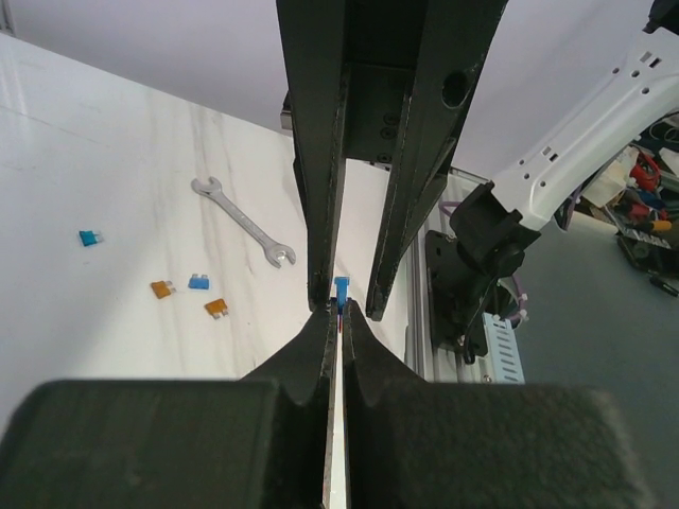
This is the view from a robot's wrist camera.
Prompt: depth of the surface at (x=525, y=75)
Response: Approx. 25.1 in.

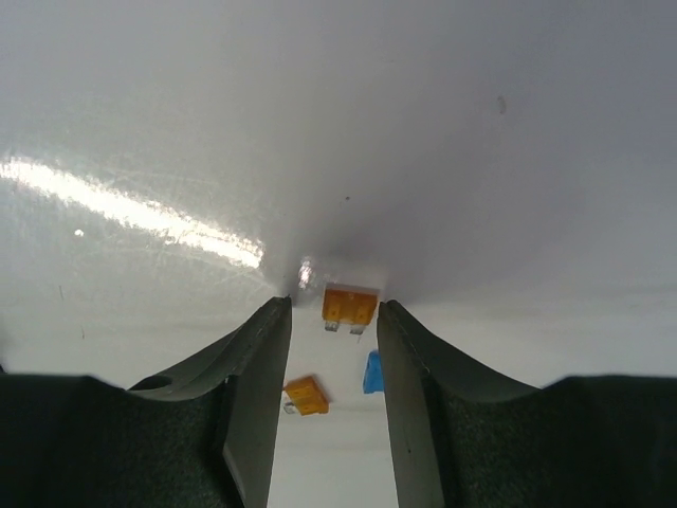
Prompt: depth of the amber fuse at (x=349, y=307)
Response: Approx. 5.9 in.

